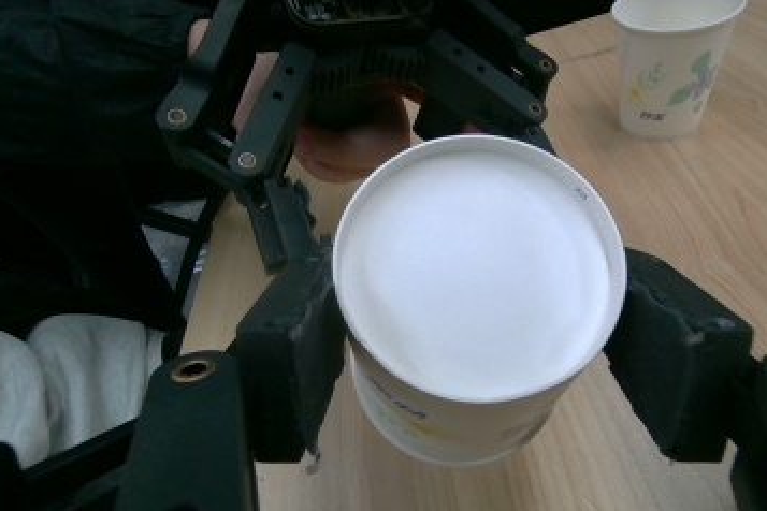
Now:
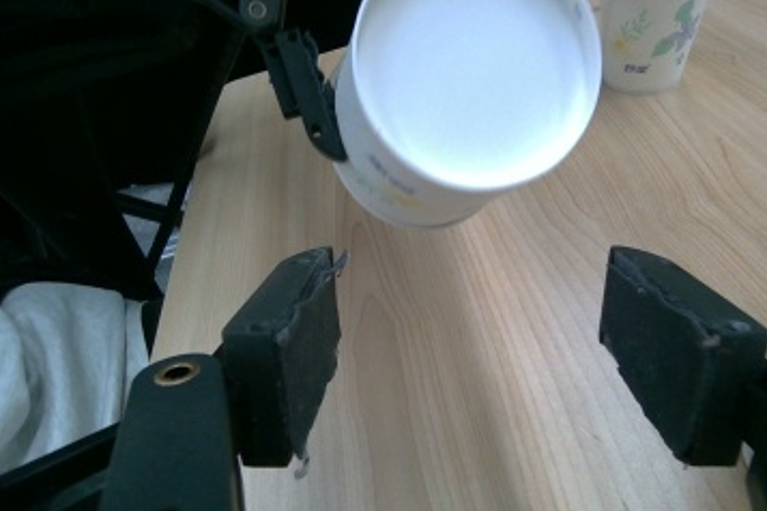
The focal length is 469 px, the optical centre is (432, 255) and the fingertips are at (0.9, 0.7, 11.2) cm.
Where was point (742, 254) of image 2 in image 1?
[756, 317]
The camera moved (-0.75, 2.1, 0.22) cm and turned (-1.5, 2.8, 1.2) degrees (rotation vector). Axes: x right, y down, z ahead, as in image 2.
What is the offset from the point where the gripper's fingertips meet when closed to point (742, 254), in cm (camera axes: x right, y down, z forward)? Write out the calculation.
In image 1: (756, 317)
Lens distortion: small
Without the rotation = (756, 317) rotated by (1.5, -2.8, -1.2) degrees = (723, 296)
Parallax in y = 296 - 254 = 42 px
Pixels from centre = 296 - 255 = 41 px
Depth = (focal length * move down - pixels from centre * move ahead) / parallax = (469 * 2.1 - 41 * 0.22) / 42 = (984.9 - 9.02) / 42 = 975.88 / 42 = 23.2 cm
Right of the camera ≈ 15.5 cm
Down from the camera ≈ 0.0 cm
From the fingertips = (right, down, depth) - fingertips = (15.5, 0.0, 23.2) - (0.9, 0.7, 11.2) = (14.6, -0.7, 12.0) cm
Is that point where the fingertips would close? no
